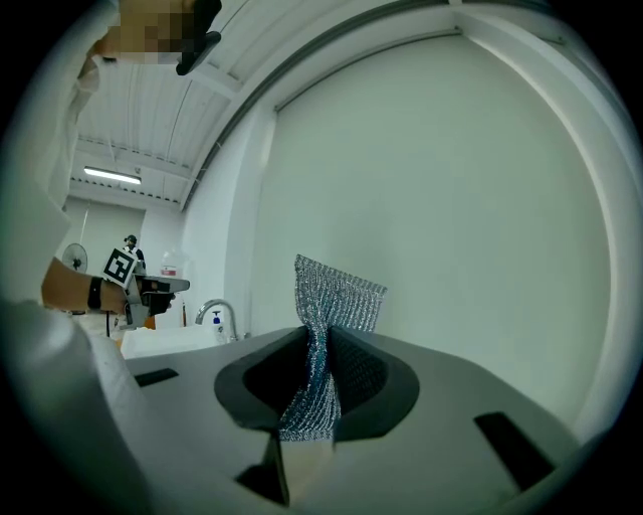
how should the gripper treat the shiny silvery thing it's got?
Keep a gentle but steady pinch around its middle, since it looks soft and squashes easily.
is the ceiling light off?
No, the ceiling light is on.
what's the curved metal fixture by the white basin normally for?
It's a faucet, used for running water into a sink.
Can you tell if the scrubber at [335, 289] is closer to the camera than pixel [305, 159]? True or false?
true
